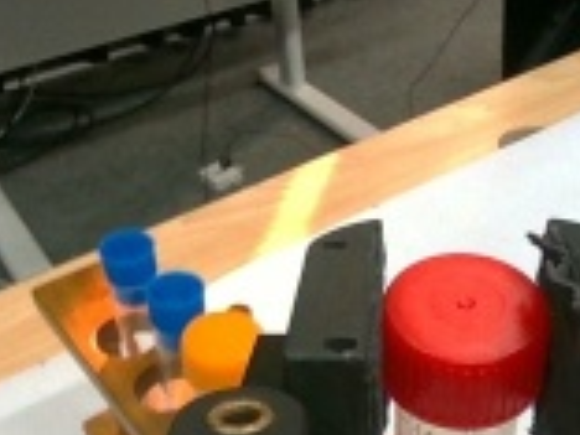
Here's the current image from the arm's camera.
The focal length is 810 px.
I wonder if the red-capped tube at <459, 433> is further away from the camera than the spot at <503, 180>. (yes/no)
No
